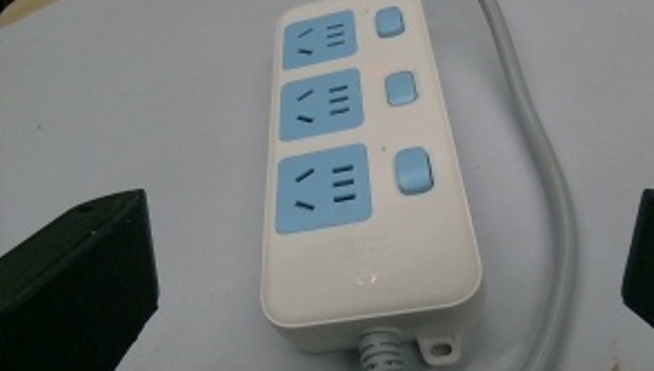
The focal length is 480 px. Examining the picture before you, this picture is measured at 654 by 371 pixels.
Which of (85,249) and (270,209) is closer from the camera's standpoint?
(85,249)

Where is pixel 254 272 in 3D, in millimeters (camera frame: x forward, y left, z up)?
(198, 29, -35)

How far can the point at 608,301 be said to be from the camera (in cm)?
15.2

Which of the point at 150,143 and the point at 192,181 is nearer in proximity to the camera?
the point at 192,181

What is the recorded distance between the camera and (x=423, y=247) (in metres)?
0.149

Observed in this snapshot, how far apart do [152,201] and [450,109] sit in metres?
0.147

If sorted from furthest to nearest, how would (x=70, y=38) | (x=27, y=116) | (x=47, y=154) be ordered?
(x=70, y=38) > (x=27, y=116) > (x=47, y=154)

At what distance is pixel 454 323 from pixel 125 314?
0.326ft

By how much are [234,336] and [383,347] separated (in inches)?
2.62

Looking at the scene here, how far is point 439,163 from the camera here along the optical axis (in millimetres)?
166

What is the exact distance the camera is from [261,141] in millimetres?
239

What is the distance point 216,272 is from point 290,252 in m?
0.055

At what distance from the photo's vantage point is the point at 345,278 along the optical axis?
151 mm

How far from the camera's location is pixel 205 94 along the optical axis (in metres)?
0.271

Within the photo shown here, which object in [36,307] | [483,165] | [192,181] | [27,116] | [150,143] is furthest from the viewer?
[27,116]

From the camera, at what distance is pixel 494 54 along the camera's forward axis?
0.228 m

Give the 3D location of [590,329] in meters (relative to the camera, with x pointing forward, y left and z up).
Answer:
(0.149, -0.085, -0.046)

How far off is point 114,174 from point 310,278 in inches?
5.88

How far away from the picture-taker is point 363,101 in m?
0.193

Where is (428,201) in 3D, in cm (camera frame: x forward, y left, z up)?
(15.8, -3.4, -0.5)

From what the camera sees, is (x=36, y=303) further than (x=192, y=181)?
No

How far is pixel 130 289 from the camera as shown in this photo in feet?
0.275

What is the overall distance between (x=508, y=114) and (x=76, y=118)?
0.241 metres
